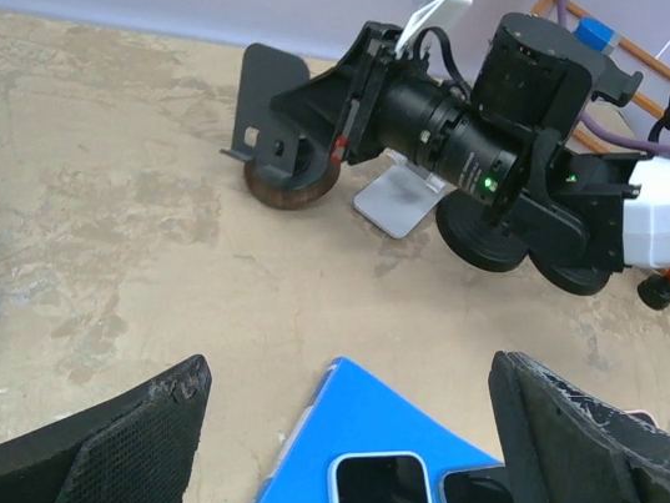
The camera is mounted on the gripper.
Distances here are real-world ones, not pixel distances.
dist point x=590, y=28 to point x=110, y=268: 22.7 in
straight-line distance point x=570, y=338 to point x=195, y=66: 19.9 in
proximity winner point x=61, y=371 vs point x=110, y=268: point x=61, y=371
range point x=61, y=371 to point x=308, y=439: 6.9 in
